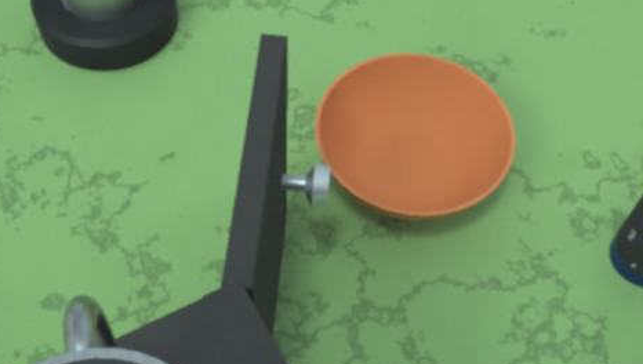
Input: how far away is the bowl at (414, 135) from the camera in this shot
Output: around 25.5 inches
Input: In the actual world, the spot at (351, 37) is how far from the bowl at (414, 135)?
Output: around 4.4 inches
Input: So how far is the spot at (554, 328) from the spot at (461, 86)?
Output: around 7.5 inches
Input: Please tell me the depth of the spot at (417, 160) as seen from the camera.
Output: around 25.0 inches
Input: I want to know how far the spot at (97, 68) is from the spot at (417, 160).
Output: around 10.2 inches
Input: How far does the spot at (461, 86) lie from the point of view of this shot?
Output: around 25.0 inches
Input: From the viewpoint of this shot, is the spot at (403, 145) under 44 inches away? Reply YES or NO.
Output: YES
